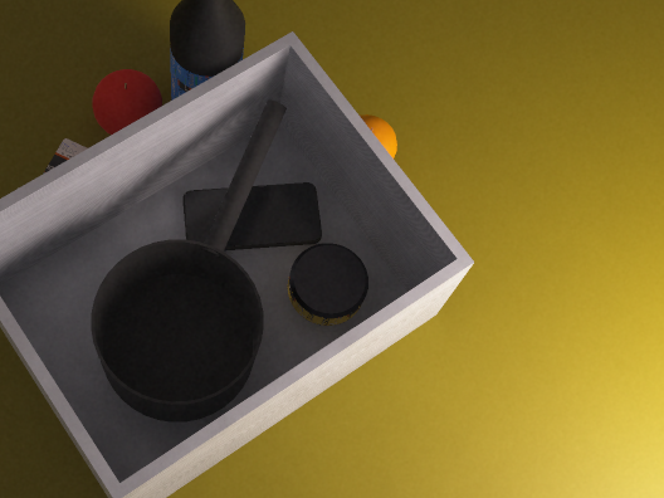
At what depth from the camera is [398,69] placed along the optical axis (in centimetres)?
131.8

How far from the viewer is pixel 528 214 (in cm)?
127.2

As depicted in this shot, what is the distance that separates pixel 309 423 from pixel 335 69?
425 mm

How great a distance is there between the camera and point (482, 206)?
126.8cm

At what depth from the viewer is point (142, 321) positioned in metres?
1.163

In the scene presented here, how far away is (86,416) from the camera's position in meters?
1.123

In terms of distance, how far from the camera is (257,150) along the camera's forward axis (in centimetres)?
112.7

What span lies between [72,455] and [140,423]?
7.6 cm

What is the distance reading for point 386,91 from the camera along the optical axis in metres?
1.306

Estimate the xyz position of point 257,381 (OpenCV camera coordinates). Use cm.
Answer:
(-7.9, 14.0, 116.0)

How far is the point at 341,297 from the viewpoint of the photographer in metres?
1.168

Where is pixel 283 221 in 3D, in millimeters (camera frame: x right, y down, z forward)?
(-54, -30, 1219)

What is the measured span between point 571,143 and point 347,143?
32.0 cm

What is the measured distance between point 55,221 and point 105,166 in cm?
8.8

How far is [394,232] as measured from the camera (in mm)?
1154

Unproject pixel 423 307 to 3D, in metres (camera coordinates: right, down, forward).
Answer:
(0.090, 0.058, 1.101)
